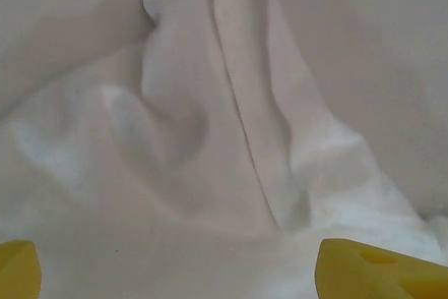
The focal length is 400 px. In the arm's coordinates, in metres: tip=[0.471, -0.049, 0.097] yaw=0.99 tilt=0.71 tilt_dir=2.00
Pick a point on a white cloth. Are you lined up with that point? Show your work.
White cloth: at (178, 175)
Going straight down, the gripper lands at: (101, 221)
Gap right in the image ≈ 0.033 m
Gap up in the image ≈ 0.018 m
Image right, in the arm's axes = (cos(yaw), sin(yaw)) = (cos(0.99), sin(0.99)) = (0.549, 0.836)
Image up, in the arm's axes = (-sin(yaw), cos(yaw)) = (-0.836, 0.549)
Move = gap right * image right + gap up * image up = 0.033 * (0.549, 0.836) + 0.018 * (-0.836, 0.549) = (0.003, 0.037) m
Target = tip + move = (0.471, -0.049) + (0.003, 0.037) = (0.474, -0.012) m
Length of the move = sqrt(0.003^2 + 0.037^2) = 0.037 m
Lined up (within 0.02 m)? 0.037 >= 0.02, so no
